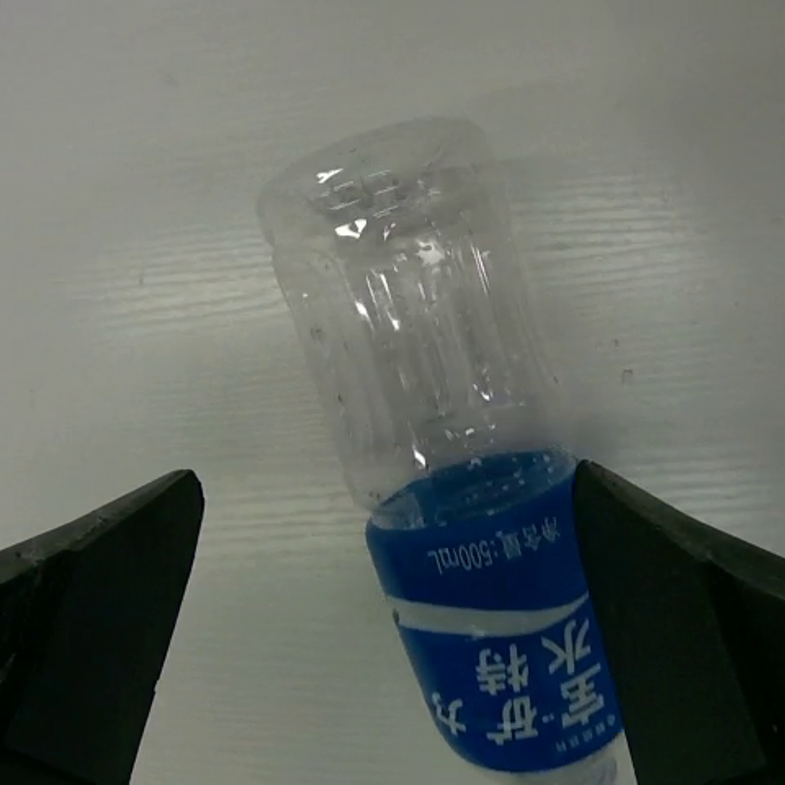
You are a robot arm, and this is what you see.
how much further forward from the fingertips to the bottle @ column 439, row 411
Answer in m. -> 0.051 m
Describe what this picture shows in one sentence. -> A clear plastic bottle with a blue label lies on a pale, faintly grained surface, with the two dark jaws of a gripper open at the lower left and right.
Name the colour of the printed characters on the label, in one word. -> White
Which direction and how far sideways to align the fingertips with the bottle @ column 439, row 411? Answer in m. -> Right 0.015 m
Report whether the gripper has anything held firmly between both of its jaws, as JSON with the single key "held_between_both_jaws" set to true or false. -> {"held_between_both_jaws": false}
